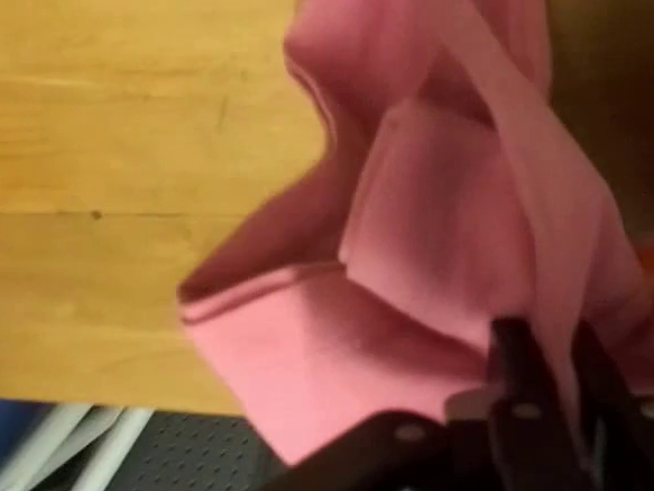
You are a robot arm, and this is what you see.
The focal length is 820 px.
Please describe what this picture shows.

The picture shows a crumpled pink cloth on a light wooden surface with dark gripper fingers at its lower right, while white bars, a blue area and a dark perforated surface are visible at the lower left.

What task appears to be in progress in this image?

A gripper appears to be manipulating a piece of fabric on a table, possibly to lift, fold or unfold it.

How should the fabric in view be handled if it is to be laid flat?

It should be held gently by an edge or corner and drawn outward so that its folds open without bunching.

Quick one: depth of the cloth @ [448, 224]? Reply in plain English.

Measured from the camera, the cloth @ [448, 224] is 175 millimetres away.

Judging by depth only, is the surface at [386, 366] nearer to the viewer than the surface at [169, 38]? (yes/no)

yes

